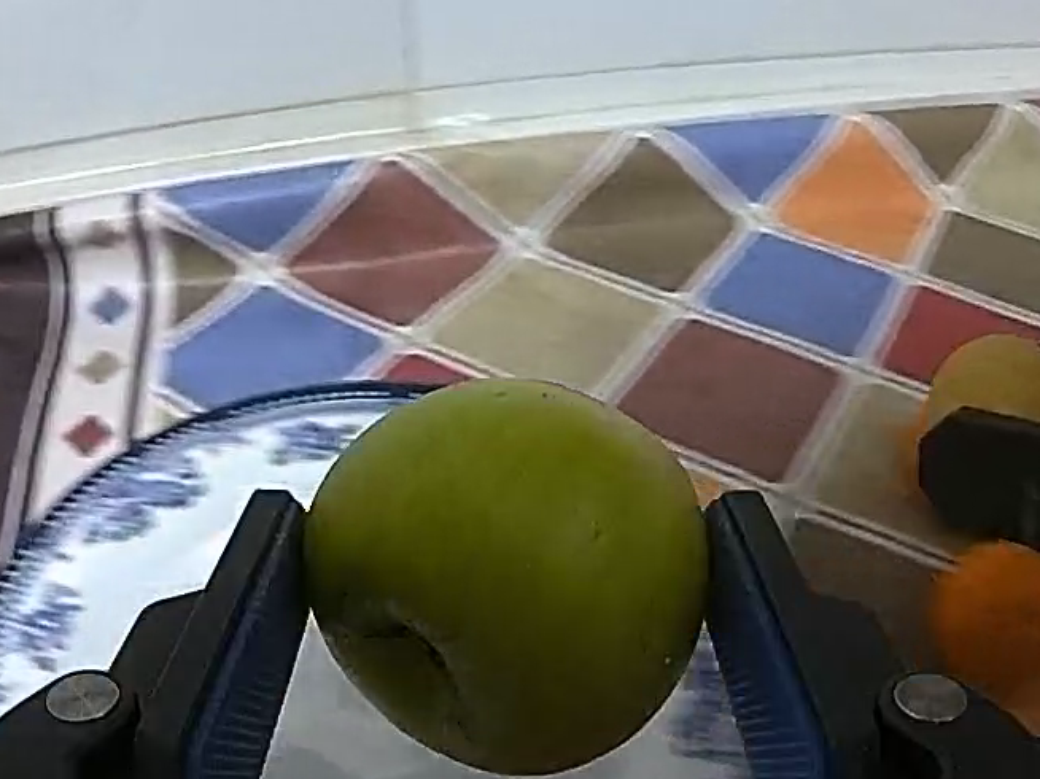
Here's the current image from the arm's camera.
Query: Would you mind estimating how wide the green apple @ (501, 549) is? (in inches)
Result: I'd say 1.8 inches.
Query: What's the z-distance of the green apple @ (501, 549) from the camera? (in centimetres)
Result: I'd say 9.7 centimetres.
